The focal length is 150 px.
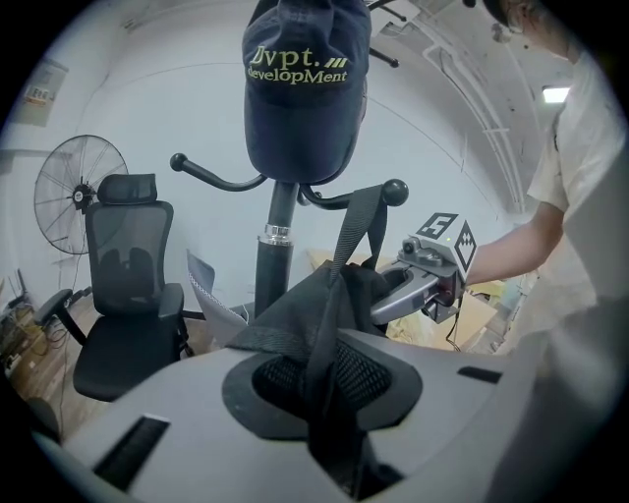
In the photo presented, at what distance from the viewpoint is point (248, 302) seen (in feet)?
3.80

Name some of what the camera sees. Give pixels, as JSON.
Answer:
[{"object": "backpack", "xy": [324, 315]}, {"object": "office chair", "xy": [123, 286]}]

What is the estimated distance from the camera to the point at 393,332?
34.7 cm

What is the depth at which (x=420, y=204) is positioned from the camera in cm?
135.7

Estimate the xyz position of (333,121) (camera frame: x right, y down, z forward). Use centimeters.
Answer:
(1.7, -12.1, 10.9)

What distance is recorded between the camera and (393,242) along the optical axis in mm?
1395

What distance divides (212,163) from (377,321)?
119.3cm

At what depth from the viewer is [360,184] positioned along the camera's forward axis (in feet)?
3.65

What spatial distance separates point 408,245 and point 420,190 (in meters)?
1.60

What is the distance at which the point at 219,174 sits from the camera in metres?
0.82

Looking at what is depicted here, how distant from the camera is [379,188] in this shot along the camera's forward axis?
0.369ft

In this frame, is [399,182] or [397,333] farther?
[397,333]

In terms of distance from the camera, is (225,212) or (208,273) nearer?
(208,273)

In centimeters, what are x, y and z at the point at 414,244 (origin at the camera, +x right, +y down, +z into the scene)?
(14.8, -1.3, 19.8)

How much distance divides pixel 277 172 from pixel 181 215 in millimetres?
1144

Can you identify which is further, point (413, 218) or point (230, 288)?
point (413, 218)

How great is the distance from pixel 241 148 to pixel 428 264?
1.15m

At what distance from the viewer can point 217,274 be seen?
1023 mm
